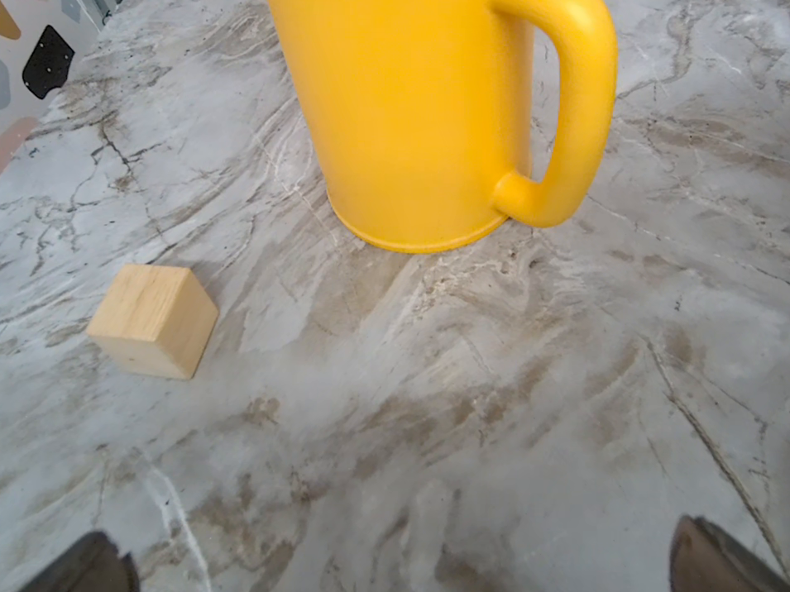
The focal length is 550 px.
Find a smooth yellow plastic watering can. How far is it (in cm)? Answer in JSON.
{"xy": [408, 68], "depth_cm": 17.1}
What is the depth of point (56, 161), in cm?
31.2
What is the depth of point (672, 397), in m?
0.185
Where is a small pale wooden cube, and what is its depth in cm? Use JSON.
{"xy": [152, 331], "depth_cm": 19.6}
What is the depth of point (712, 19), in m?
0.302
